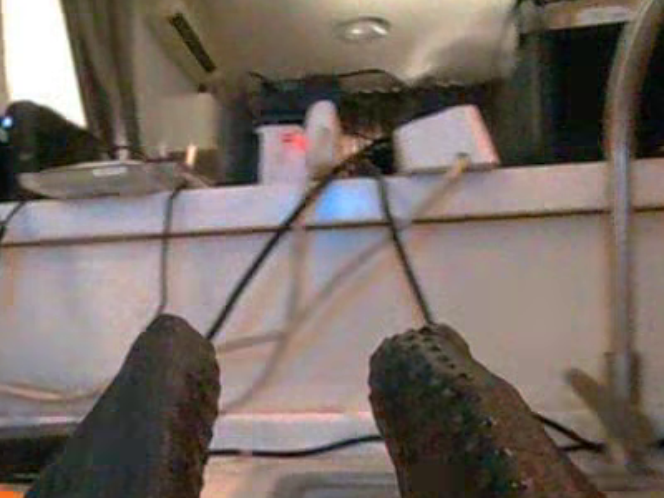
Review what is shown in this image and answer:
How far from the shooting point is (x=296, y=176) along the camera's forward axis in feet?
2.01

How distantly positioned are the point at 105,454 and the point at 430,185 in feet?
1.59

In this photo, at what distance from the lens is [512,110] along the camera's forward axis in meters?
0.74

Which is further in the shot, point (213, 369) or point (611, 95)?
point (611, 95)

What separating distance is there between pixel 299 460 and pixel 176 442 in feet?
1.63

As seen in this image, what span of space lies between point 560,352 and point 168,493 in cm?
53.6

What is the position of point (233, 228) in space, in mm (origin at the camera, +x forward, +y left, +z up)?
(563, 85, 17)

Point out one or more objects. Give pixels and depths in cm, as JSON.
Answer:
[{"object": "chrome tap", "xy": [621, 156], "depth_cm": 50.9}]

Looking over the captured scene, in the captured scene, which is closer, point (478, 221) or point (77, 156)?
point (478, 221)

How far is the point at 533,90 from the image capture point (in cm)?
66.9

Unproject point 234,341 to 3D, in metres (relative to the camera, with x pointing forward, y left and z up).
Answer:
(0.561, 0.084, -0.079)

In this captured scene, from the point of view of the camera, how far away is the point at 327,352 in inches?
22.36

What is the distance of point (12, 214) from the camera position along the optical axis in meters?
0.56

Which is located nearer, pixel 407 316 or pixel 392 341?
pixel 392 341

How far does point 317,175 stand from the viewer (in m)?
0.57

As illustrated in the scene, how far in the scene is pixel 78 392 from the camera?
0.57 metres

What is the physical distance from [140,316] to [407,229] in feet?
0.80

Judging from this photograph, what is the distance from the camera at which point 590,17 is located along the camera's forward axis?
658 mm
